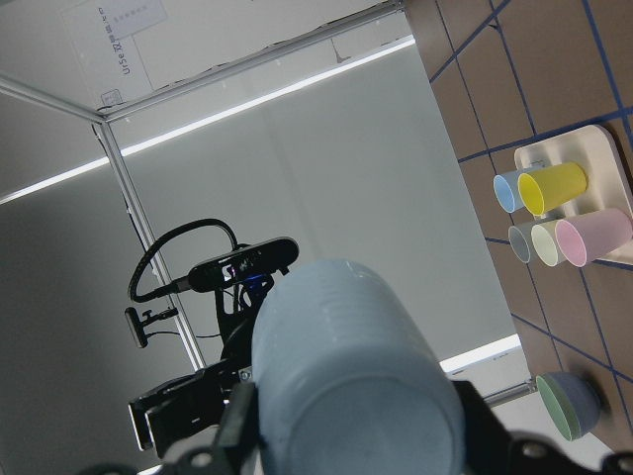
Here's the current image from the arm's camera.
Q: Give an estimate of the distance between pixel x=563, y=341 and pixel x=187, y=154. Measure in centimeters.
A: That's roughly 216 cm.
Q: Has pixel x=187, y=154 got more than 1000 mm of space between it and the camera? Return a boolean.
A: True
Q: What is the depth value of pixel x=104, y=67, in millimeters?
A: Depth: 2576 mm.
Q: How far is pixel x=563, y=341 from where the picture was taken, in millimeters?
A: 1078 mm or so.
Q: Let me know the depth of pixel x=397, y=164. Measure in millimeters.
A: It's 2628 mm away.
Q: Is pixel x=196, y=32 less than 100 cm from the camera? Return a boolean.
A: False
